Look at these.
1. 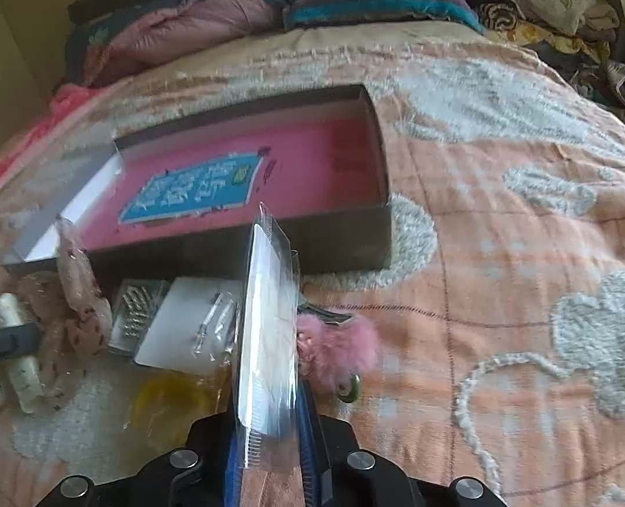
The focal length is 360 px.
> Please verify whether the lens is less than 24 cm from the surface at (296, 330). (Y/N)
Y
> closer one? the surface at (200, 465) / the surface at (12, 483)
the surface at (200, 465)
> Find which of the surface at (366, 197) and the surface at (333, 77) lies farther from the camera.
the surface at (333, 77)
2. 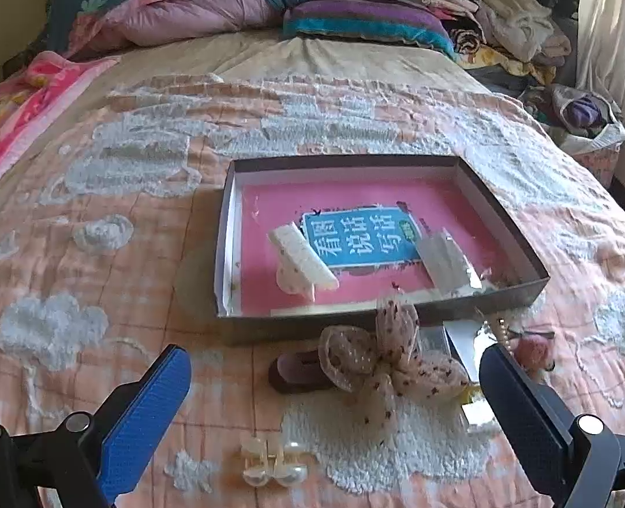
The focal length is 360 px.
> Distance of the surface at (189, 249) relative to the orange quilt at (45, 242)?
20.1 cm
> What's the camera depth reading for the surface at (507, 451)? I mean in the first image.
11.4 cm
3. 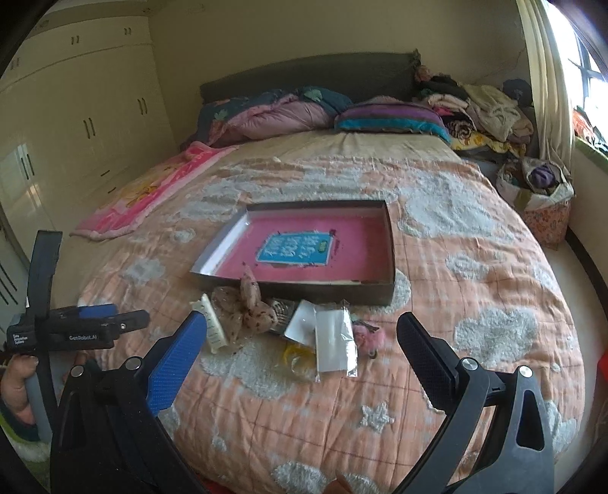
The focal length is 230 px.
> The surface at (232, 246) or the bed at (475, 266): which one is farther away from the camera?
the surface at (232, 246)
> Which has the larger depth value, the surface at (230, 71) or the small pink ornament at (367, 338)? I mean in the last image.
the surface at (230, 71)
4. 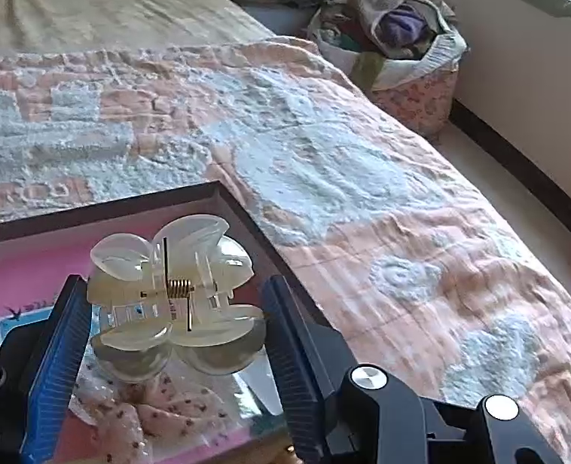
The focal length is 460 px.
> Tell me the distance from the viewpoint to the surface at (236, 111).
60.2 cm
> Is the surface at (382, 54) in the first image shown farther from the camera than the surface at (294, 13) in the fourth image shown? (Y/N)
N
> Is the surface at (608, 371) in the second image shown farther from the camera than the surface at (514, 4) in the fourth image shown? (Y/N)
N
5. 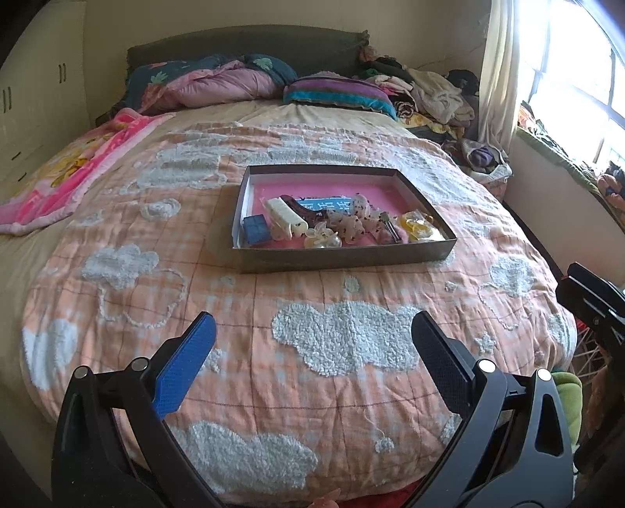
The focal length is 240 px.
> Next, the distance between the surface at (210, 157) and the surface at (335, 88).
91.8 cm
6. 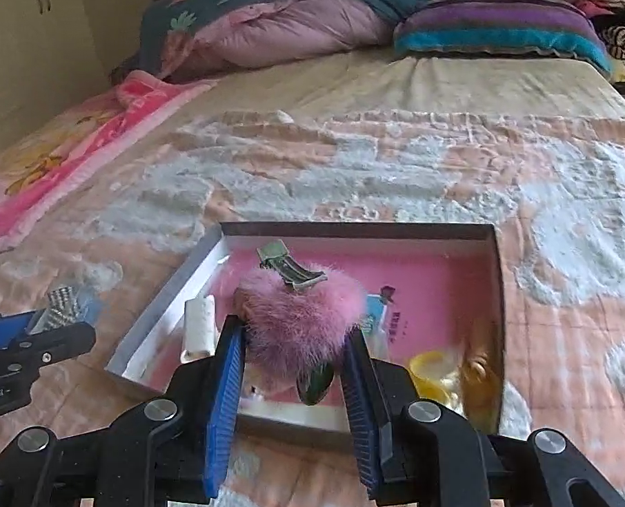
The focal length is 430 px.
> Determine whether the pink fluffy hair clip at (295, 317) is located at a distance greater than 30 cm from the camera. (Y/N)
N
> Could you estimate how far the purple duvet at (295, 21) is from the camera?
122.3 cm
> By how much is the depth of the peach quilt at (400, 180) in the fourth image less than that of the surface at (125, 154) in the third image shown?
129.7 cm
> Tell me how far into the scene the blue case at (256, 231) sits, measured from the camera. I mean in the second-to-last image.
29.8 cm
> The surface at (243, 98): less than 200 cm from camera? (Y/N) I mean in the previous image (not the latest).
Y
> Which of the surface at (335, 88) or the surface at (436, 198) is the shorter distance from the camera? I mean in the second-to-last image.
the surface at (436, 198)
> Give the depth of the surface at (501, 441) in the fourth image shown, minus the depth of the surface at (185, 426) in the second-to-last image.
-8.0 cm
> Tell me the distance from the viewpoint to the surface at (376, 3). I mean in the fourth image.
151.3 cm
